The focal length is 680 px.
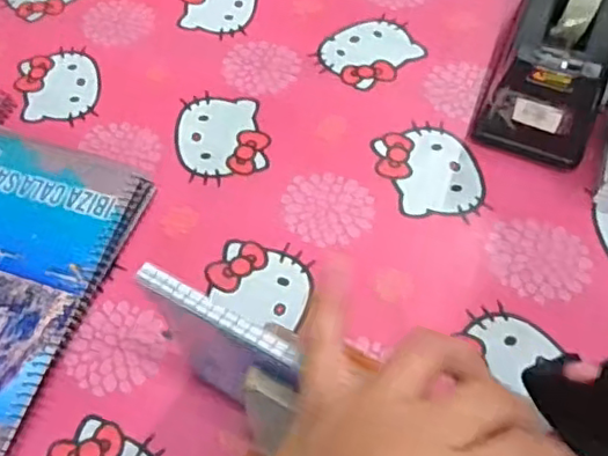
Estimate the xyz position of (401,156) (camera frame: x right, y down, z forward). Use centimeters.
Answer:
(7.4, -5.5, 52.4)

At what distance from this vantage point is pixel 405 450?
0.742ft

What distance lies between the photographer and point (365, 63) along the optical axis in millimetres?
575

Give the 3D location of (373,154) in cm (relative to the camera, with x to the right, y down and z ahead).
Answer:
(5.3, -5.7, 52.5)

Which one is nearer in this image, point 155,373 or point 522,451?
point 522,451

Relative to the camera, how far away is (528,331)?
454 mm

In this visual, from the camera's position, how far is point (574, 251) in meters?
0.48

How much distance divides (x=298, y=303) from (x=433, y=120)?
0.19m

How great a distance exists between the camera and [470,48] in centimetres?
57.9

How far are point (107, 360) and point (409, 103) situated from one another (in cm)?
30.4

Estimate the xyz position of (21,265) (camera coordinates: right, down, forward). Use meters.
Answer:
(-0.187, 0.025, 0.438)

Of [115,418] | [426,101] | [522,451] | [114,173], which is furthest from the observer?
[426,101]

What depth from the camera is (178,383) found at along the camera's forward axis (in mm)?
433

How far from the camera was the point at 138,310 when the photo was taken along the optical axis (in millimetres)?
459

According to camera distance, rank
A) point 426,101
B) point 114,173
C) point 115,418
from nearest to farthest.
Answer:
point 115,418 → point 114,173 → point 426,101

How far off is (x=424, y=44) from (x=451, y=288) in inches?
9.04

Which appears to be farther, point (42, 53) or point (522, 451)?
point (42, 53)

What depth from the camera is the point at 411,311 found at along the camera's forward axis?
18.05 inches

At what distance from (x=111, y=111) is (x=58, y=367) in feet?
0.71

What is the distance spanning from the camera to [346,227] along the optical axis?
0.49 meters

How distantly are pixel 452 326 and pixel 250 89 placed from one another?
0.25m

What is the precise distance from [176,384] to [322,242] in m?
0.14

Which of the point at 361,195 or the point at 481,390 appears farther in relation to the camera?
the point at 361,195
